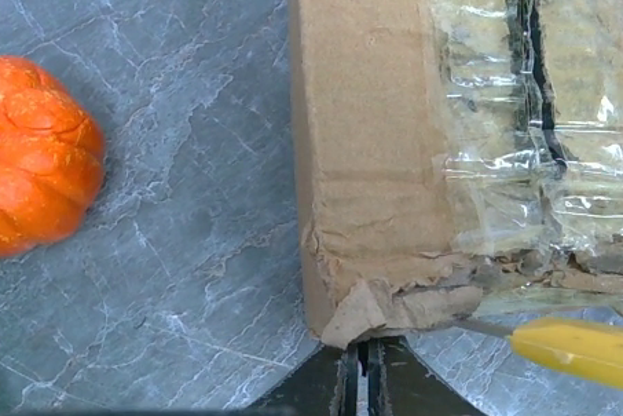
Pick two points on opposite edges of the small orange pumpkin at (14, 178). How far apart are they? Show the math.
Physical size ~ 7.3 cm
Edges: (14, 57), (14, 254)
Size in the image = 254 - 57 = 197 px
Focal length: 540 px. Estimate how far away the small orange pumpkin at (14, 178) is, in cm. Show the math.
Depth = focal length * physical size / size in the image = 540 * 7.3 / 197 = 20.0 cm
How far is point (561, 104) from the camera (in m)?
0.134
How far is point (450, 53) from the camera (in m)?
0.132
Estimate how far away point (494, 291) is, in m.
0.123
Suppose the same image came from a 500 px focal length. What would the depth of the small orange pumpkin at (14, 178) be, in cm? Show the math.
Depth = focal length * physical size / size in the image = 500 * 7.3 / 197 = 18.5 cm
